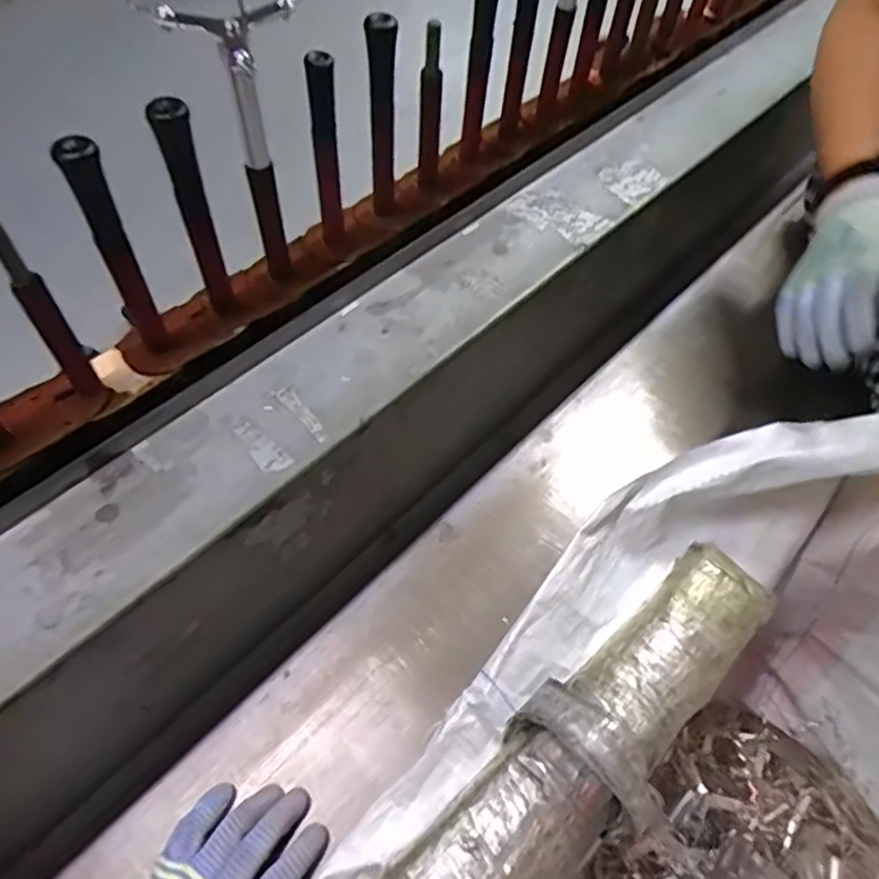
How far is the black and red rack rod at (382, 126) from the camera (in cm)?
46.0
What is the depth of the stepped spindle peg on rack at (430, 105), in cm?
48.7
